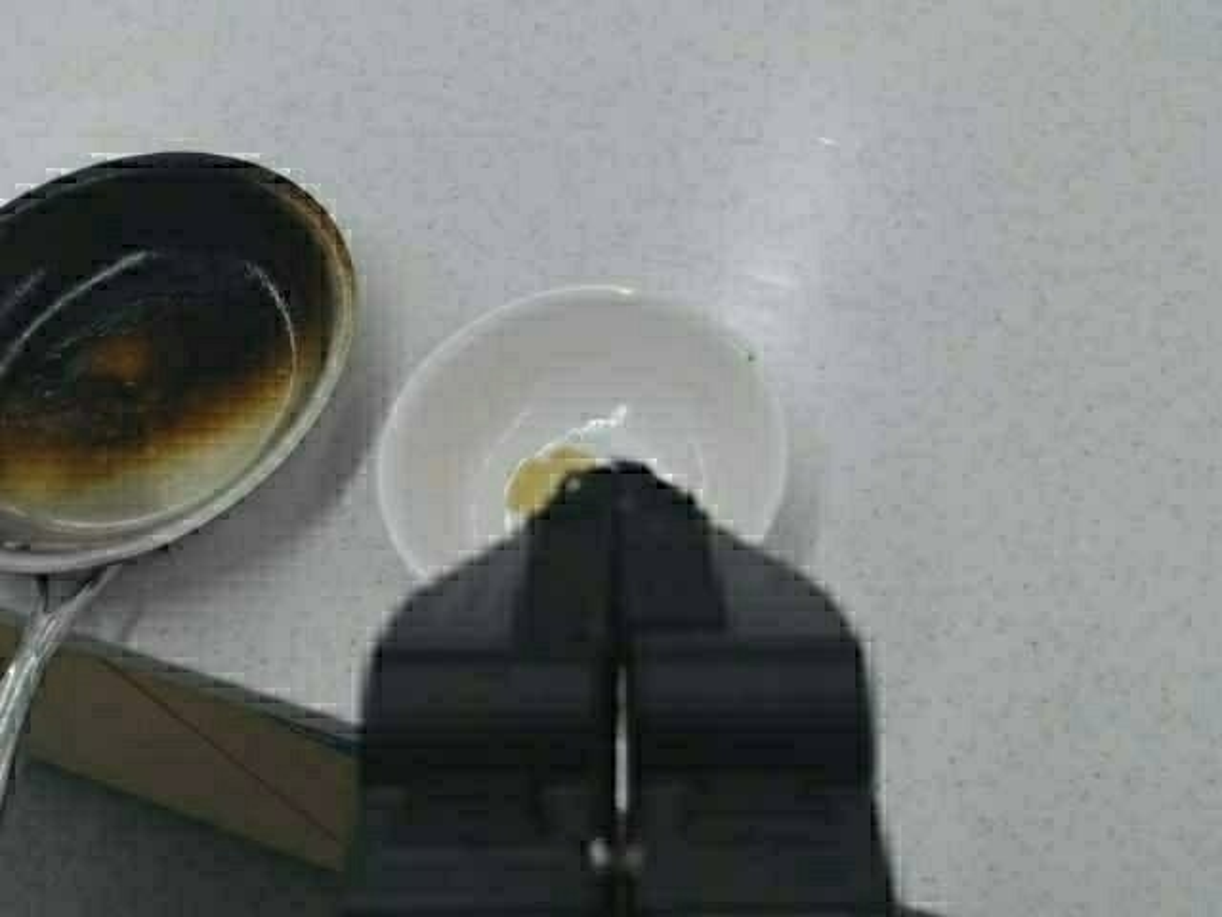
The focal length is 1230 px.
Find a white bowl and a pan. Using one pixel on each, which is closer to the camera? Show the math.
White bowl: at (604, 371), depth ≈ 46.2 cm
Pan: at (180, 285), depth ≈ 51.6 cm
Depths: 46.2 < 51.6
Closer to the camera: white bowl
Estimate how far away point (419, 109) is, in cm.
55.8
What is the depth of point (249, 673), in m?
0.434
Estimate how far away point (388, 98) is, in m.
0.564
